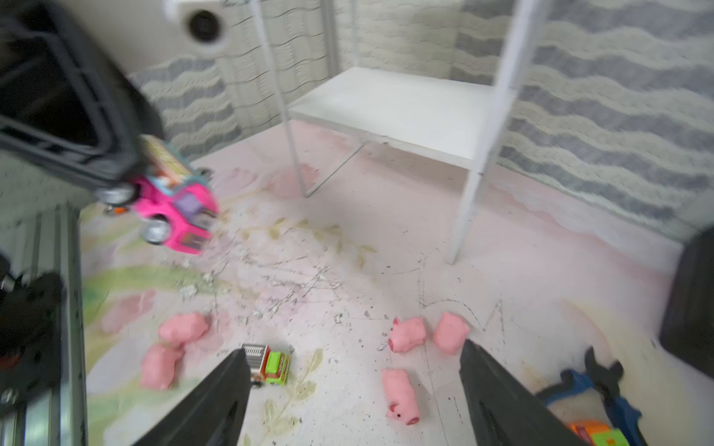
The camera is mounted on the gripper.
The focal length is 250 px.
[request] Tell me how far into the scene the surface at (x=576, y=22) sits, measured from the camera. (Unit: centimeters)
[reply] 36.0 centimeters
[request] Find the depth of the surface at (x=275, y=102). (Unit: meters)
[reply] 0.730 meters
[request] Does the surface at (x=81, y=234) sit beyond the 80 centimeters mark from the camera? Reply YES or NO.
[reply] NO
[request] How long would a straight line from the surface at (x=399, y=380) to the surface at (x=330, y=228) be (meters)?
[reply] 0.243 meters
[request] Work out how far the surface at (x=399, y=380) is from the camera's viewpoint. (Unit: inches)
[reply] 9.8 inches
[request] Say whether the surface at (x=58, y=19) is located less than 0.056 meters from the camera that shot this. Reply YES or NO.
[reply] NO
